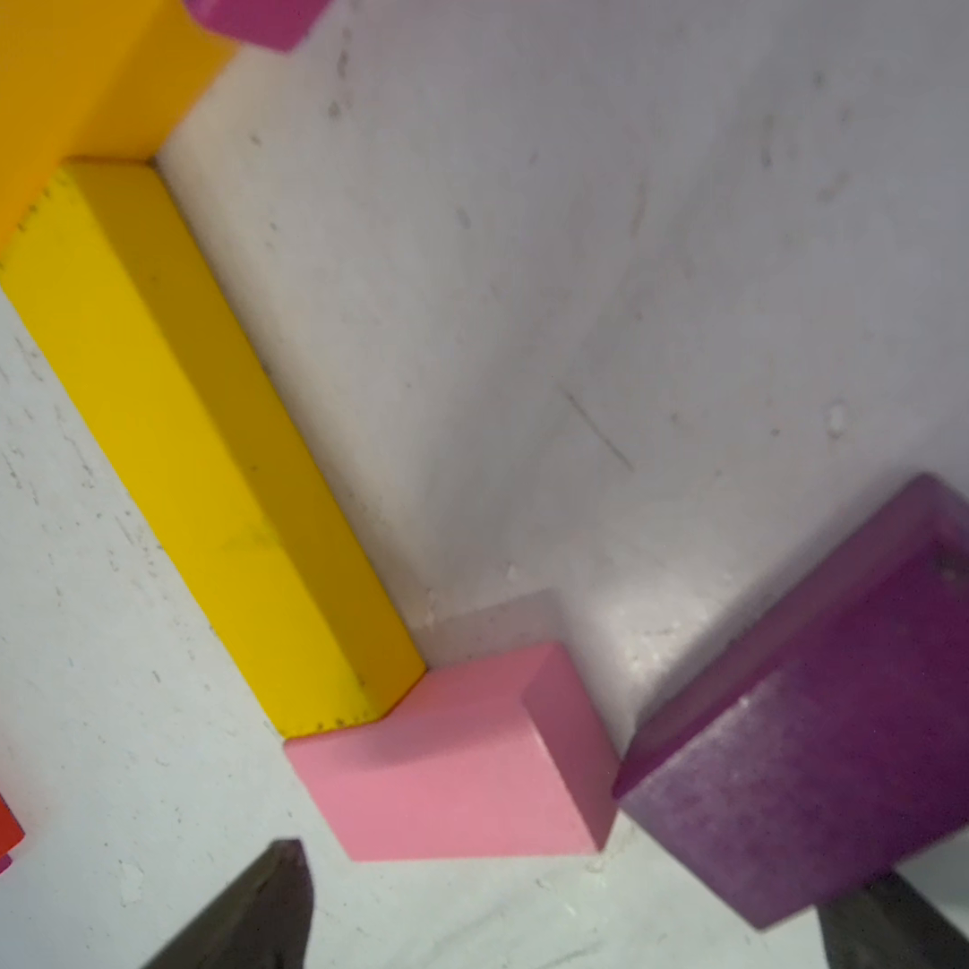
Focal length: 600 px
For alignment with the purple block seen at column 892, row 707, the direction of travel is right.
